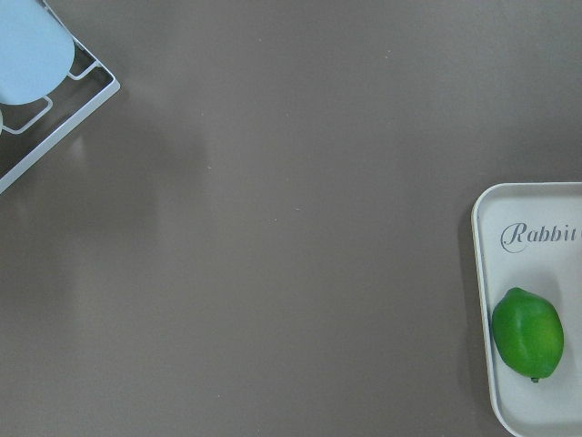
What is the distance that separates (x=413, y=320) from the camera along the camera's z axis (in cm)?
37.1

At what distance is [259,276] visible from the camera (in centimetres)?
37.2

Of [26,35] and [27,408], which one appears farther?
[27,408]

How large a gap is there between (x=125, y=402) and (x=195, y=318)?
3.47 inches

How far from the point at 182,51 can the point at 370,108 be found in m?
0.19

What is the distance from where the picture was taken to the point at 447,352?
367mm

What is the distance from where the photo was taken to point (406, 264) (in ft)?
1.24

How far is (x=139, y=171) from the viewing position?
1.257ft

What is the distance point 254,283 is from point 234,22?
0.831ft

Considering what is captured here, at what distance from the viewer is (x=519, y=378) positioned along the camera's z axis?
0.36 metres

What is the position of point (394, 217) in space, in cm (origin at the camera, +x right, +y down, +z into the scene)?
(9.4, -0.4, 38.6)

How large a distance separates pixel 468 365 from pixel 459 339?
0.076 ft

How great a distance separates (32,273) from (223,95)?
0.23 m

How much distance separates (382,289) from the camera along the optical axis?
0.37m

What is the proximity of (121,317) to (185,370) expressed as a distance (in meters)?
0.07

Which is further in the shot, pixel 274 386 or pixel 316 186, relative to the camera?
pixel 316 186

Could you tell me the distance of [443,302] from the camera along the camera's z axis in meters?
0.37

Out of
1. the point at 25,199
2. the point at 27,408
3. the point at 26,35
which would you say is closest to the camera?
the point at 26,35

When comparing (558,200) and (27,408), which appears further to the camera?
(558,200)

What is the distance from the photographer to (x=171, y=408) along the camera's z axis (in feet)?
1.15

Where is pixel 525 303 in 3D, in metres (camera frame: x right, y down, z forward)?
(0.187, 0.066, 0.339)

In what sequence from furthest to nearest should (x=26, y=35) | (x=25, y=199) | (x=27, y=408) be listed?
1. (x=25, y=199)
2. (x=27, y=408)
3. (x=26, y=35)

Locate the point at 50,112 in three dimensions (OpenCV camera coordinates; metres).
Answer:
(-0.222, -0.100, 0.388)
